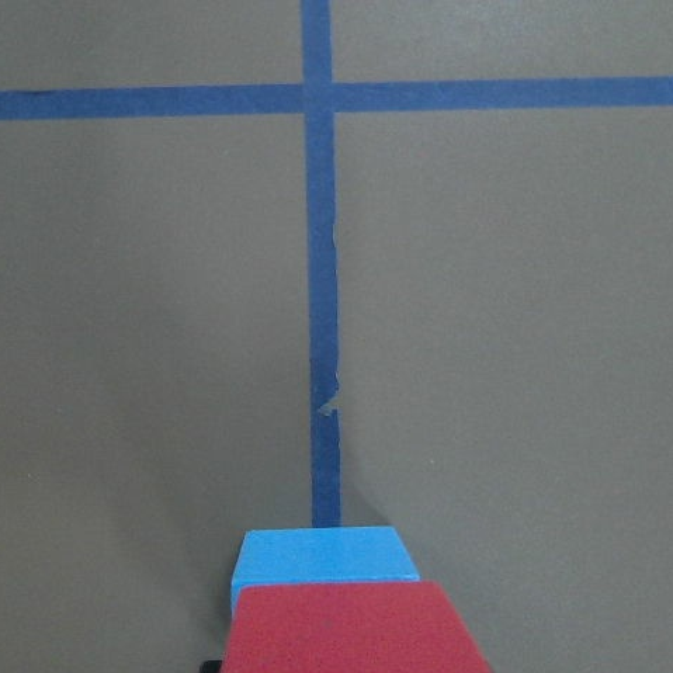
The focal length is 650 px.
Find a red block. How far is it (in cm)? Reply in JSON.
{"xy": [308, 628], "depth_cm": 14.0}
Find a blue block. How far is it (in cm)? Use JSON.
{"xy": [384, 562], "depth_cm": 18.4}
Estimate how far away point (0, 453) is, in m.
0.221
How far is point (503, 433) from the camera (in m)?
0.222
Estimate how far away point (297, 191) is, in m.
0.222
